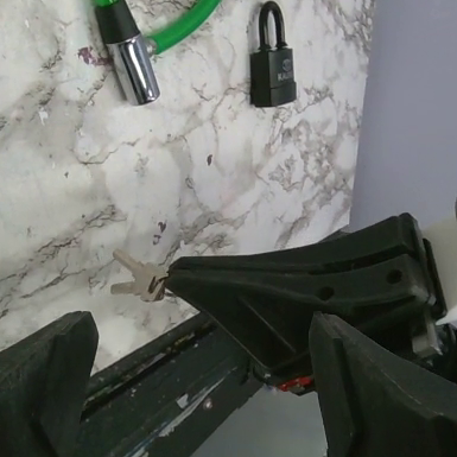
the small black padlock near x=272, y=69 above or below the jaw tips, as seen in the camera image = Above.
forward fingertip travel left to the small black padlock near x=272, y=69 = 12.7 inches.
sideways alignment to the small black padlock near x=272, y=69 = Right: 2.1 inches.
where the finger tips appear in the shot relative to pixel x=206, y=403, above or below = Above.
